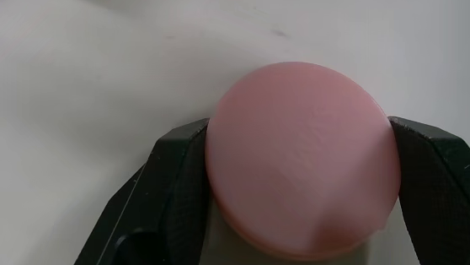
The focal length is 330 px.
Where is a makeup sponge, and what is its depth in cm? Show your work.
Pixel: (301, 156)
Opposite edges: (274, 64), (330, 256)
Size in pixels = √((330 - 274)² + (256 - 64)²) = 200 px
Actual size ≈ 5.2 cm
Depth = focal length × actual size / size in pixels = 330 × 5.2 / 200 = 8.6 cm
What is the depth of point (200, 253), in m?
0.081
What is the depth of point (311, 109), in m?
0.090
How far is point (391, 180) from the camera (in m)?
0.084
